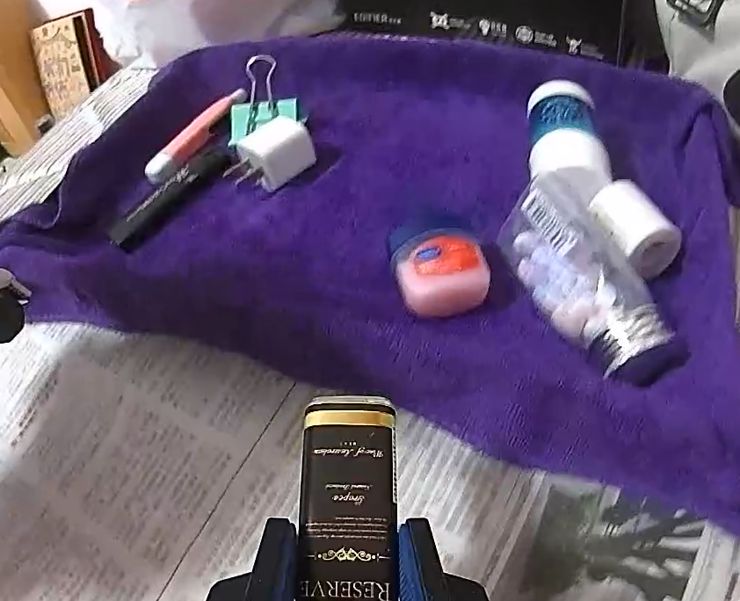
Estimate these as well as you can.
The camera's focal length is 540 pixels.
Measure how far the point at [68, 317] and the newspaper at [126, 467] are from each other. 9.7 cm.
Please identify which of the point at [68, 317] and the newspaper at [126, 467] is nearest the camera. The newspaper at [126, 467].
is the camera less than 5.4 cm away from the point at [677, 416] No.
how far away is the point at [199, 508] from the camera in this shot 17.5 cm.
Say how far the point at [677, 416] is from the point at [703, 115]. 17.2 cm.
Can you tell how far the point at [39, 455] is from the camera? 19.9 cm.
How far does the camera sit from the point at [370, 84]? 31.4 cm.
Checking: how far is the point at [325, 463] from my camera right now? 11.9 cm.
